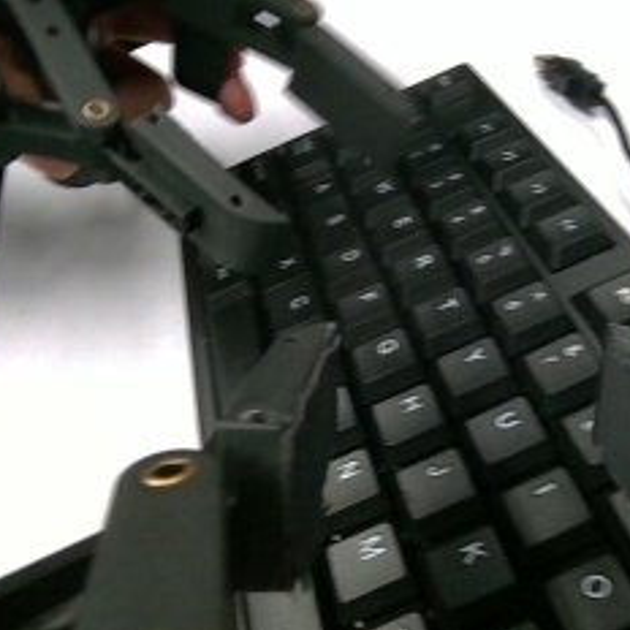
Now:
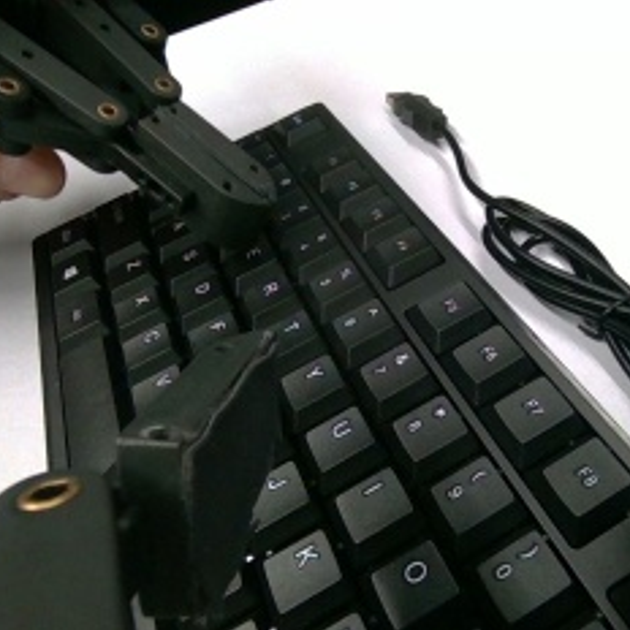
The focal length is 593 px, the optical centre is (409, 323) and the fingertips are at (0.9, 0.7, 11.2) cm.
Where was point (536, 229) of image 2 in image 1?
out of view
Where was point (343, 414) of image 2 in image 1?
[509, 403]
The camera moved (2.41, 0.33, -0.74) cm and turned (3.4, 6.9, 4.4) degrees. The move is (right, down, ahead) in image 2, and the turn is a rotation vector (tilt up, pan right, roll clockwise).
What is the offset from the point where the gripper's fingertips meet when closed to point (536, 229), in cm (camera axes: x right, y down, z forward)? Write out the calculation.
In image 1: out of view, so can't triangulate
Depth by eye ≈ 18.7 cm
Right of the camera = (x - centre x) * depth / focal length = (536 - 409) * 18.7 / 593 = 4.0 cm
Down from the camera = (y - centre y) * depth / focal length = (229 - 323) * 18.7 / 593 = -3.0 cm
From the fingertips = (right, down, depth) - fingertips = (4.0, -3.0, 18.7) - (0.9, 0.7, 11.2) = (3.1, -3.7, 7.5) cm
Between the fingers? no
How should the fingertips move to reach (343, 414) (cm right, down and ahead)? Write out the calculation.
In image 1: (509, 403)
Lens distortion: small
Corrected for the turn = (509, 403) rotated by (-3.4, -6.9, -4.4) degrees = (444, 433)
Shift in x = 444 - 343 = 101 px
Pixels from centre = 444 - 409 = 35 px
Depth = (focal length * move right - pixels from centre * move ahead) / shift = (593 * 2.41 - 35 * (-0.74)) / 101 = (1429.13 - (-25.9)) / 101 = 1455.03 / 101 = 14.4 cm
Right of the camera = (x - centre x) * depth / focal length = (343 - 409) * 14.4 / 593 = -1.6 cm
Down from the camera = (y - centre y) * depth / focal length = (414 - 323) * 14.4 / 593 = 2.2 cm
From the fingertips = (right, down, depth) - fingertips = (-1.6, 2.2, 14.4) - (0.9, 0.7, 11.2) = (-2.5, 1.5, 3.2) cm
Between the fingers? no
